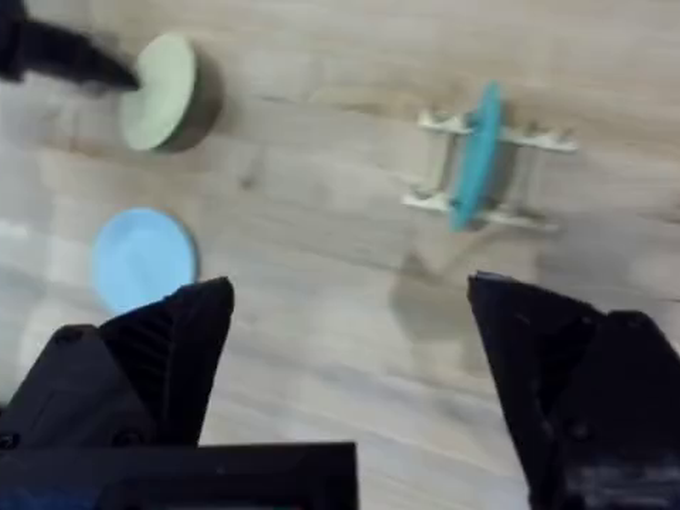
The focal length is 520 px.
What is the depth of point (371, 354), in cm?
46.8
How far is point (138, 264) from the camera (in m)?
0.520
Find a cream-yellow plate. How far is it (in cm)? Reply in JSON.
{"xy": [153, 106], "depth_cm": 49.8}
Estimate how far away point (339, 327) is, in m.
0.476
